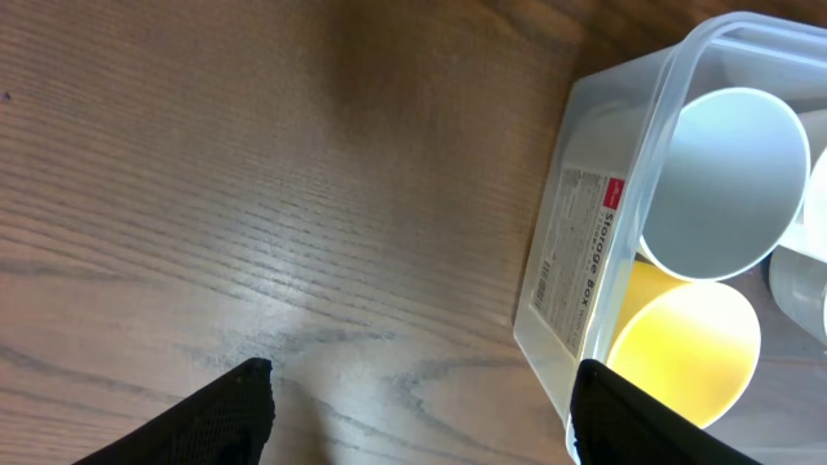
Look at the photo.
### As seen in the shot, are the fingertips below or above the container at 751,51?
Below.

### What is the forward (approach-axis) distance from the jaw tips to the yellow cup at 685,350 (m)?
0.086 m.

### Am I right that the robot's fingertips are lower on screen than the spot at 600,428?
No.

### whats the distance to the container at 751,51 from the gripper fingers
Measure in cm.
16.5 cm.

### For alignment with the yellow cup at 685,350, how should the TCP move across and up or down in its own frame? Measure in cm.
Right by 13.1 cm, down by 6.8 cm.

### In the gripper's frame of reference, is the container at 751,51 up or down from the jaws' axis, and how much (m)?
Up by 0.065 m.

